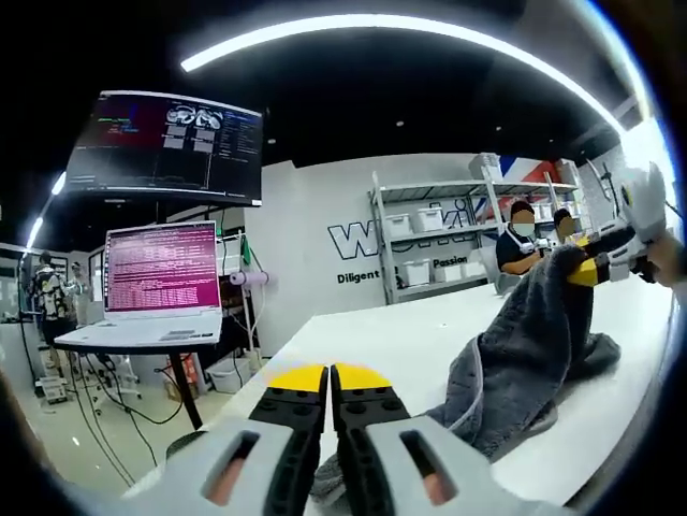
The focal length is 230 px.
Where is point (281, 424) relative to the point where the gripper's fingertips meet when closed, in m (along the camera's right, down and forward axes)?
(-0.015, 0.003, -0.066)

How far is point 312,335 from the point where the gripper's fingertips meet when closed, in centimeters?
66.8

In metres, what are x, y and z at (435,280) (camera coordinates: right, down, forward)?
(1.221, 0.241, 2.596)

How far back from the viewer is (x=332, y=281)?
2.848 meters

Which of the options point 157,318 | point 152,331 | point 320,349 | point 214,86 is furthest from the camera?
point 214,86

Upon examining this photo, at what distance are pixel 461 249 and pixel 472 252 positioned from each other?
1.439 feet

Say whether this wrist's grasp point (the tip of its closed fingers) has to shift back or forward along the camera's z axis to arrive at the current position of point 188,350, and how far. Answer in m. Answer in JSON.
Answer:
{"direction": "forward", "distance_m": 0.126}

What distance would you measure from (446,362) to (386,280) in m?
2.428

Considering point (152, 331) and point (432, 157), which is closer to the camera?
point (152, 331)

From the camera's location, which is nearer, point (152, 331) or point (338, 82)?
point (152, 331)

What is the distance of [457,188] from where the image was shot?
248.1 centimetres

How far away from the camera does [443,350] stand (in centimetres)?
40.5

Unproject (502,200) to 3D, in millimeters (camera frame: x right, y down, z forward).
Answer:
(2656, -952, 2787)

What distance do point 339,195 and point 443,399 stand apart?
2899 millimetres

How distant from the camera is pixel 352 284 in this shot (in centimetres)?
284.9

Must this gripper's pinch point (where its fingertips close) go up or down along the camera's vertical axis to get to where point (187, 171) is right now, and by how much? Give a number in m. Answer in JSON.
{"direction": "up", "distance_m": 0.278}

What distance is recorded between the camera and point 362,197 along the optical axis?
2926 millimetres

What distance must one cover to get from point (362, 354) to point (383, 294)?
2.404 metres

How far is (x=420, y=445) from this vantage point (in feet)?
0.151

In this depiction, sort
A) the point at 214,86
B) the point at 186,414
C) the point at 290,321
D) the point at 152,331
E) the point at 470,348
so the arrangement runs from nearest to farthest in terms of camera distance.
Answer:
1. the point at 470,348
2. the point at 152,331
3. the point at 186,414
4. the point at 214,86
5. the point at 290,321

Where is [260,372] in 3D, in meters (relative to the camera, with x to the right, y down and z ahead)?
(-0.170, 0.251, 0.443)

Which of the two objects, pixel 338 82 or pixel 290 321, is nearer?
pixel 338 82

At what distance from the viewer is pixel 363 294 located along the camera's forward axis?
2.839 meters

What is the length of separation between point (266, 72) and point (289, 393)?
99.70 inches

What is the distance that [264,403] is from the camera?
2.68 inches

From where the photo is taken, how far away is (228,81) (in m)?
1.551

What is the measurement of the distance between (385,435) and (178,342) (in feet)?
1.054
